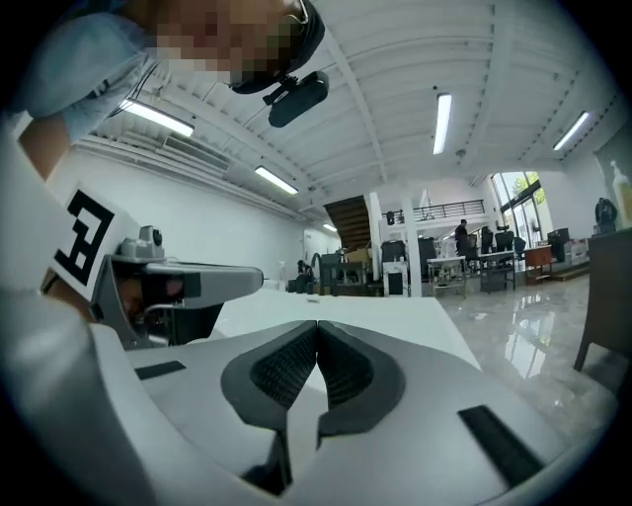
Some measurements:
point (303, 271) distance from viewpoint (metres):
4.19
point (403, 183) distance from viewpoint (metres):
3.06
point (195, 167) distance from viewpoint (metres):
2.18
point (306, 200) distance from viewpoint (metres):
4.48
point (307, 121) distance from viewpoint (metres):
1.84
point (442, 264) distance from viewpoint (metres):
2.49
